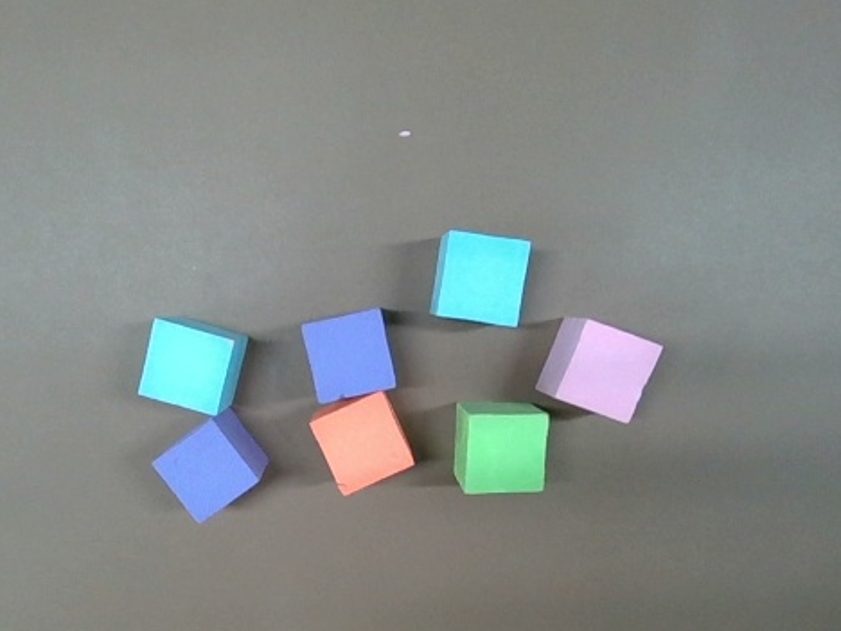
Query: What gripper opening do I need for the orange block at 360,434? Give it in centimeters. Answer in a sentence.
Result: I'd estimate 5.9cm.
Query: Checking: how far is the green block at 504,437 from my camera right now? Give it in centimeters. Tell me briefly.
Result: Somewhere near 51.9cm.
